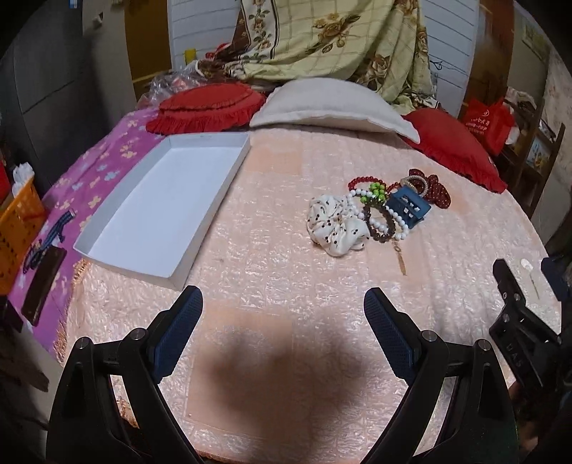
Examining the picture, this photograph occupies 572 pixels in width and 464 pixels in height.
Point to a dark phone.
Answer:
[43, 282]

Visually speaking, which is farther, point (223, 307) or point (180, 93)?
point (180, 93)

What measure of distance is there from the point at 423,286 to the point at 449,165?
42.5 centimetres

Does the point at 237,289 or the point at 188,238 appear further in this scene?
the point at 188,238

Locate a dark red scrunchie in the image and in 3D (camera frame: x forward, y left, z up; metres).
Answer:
(433, 187), at (0.337, -0.282, 0.085)

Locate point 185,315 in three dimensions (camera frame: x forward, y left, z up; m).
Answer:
(0.088, 0.044, -0.037)

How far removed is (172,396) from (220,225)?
22.4 cm

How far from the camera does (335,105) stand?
0.45 metres

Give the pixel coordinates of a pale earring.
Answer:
(526,265)

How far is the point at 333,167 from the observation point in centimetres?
40.1

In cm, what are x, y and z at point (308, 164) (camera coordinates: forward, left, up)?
(40.2, -4.8, 13.1)

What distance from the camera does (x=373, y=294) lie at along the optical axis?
102 millimetres

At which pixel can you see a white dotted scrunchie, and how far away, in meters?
[336,225], 0.256 meters

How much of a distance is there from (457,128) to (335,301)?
664 millimetres

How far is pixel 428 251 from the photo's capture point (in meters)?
0.28

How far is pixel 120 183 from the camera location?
31.4 cm

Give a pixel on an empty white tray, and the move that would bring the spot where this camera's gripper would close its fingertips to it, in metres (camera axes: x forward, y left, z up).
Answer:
[125, 246], offset (0.133, 0.230, 0.015)

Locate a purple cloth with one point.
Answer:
(89, 186)

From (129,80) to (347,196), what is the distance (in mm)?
1608

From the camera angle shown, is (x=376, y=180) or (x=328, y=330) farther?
(x=376, y=180)

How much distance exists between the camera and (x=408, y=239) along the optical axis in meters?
0.29

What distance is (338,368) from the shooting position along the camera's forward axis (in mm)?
180

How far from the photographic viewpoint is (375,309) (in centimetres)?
9.6
